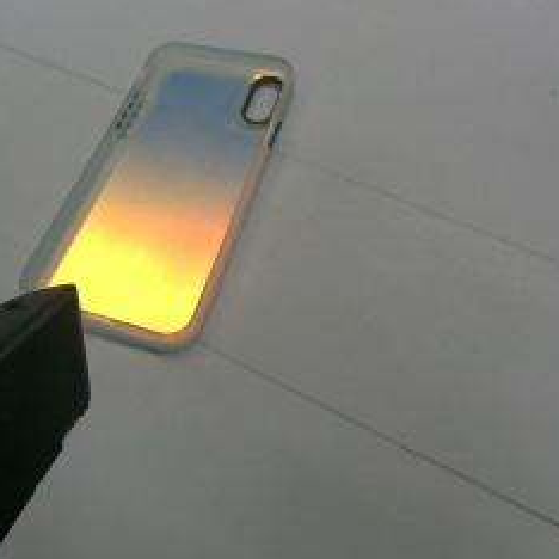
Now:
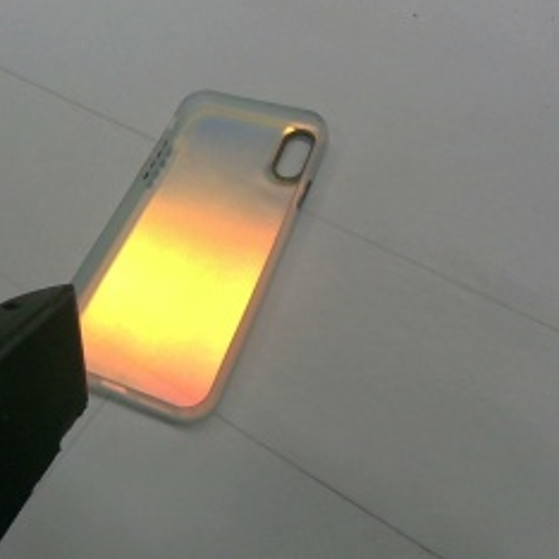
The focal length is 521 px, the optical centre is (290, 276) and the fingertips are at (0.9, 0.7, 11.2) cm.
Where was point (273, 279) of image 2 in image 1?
[248, 215]
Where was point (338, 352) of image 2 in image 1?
[313, 278]
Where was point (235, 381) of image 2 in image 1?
[215, 309]
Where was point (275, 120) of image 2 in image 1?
[243, 68]
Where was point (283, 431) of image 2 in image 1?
[264, 352]
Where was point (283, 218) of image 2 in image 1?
[254, 159]
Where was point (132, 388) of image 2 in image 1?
[116, 319]
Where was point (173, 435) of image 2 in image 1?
[158, 364]
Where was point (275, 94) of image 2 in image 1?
[242, 42]
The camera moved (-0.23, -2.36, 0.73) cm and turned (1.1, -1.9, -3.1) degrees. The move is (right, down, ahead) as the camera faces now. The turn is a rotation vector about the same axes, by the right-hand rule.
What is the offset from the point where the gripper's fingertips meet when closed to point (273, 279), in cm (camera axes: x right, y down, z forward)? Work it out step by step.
Same point in image 1: (248, 215)
Lens distortion: small
With the camera's turn undone = (248, 215) rotated by (-1.1, 1.9, 3.1) degrees = (268, 224)
Shift in y = 224 - 279 = -55 px
Pixels from centre = 224 - 276 = -52 px
Depth = (focal length * move down - pixels from centre * move ahead) / shift = (521 * (-2.36) - (-52) * 0.73) / (-55) = (-1229.56 - (-37.96)) / (-55) = -1191.6 / (-55) = 21.7 cm
Right of the camera = (x - centre x) * depth / focal length = (273 - 290) * 21.7 / 521 = -0.7 cm
Down from the camera = (y - centre y) * depth / focal length = (279 - 276) * 21.7 / 521 = 0.1 cm
From the fingertips = (right, down, depth) - fingertips = (-0.7, 0.1, 21.7) - (0.9, 0.7, 11.2) = (-1.6, -0.6, 10.5) cm
Would closing now pinch that exact spot? no
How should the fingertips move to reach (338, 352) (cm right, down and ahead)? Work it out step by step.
Same point in image 1: (313, 278)
Lens distortion: small
With the camera's turn undone = (313, 278) rotated by (-1.1, 1.9, 3.1) degrees = (330, 290)
Shift in y = 290 - 352 = -62 px
Pixels from centre = 290 - 276 = 14 px
Depth = (focal length * move down - pixels from centre * move ahead) / shift = (521 * (-2.36) - 14 * 0.73) / (-62) = (-1229.56 - 10.22) / (-62) = -1239.78 / (-62) = 20.0 cm
Right of the camera = (x - centre x) * depth / focal length = (338 - 290) * 20.0 / 521 = 1.8 cm
Down from the camera = (y - centre y) * depth / focal length = (352 - 276) * 20.0 / 521 = 2.9 cm
From the fingertips = (right, down, depth) - fingertips = (1.8, 2.9, 20.0) - (0.9, 0.7, 11.2) = (0.9, 2.2, 8.8) cm
Would closing now pinch that exact spot? no
